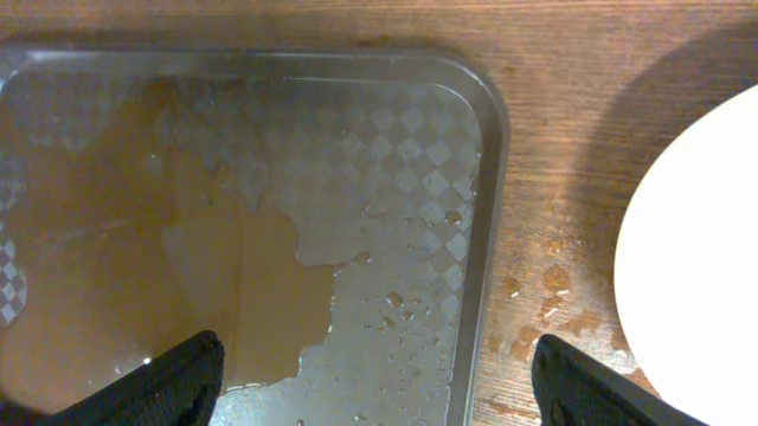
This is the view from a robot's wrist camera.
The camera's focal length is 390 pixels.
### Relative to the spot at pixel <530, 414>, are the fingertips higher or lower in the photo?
higher

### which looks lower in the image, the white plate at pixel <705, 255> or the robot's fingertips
the robot's fingertips

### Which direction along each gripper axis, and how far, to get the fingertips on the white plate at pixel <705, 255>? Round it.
6 inches to the right, then 1 inch down, then 4 inches forward

